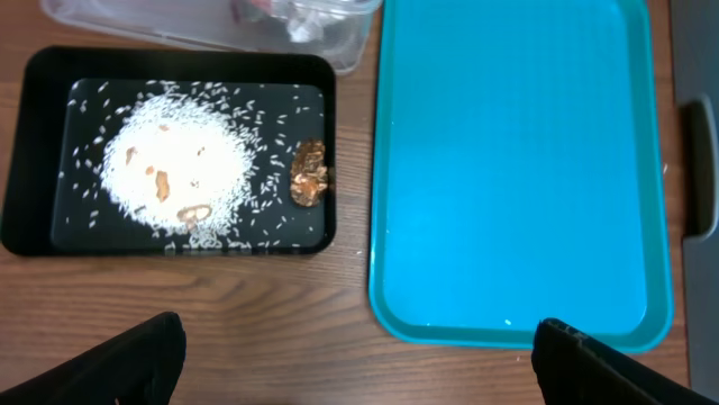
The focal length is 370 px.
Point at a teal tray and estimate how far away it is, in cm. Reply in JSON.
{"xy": [520, 224], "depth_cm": 37.0}
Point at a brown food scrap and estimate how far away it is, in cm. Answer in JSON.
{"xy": [308, 172], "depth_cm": 33.6}
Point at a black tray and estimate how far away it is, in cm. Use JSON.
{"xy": [278, 79], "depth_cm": 36.3}
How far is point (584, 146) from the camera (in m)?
0.393
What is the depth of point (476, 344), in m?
0.329
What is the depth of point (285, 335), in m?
0.331
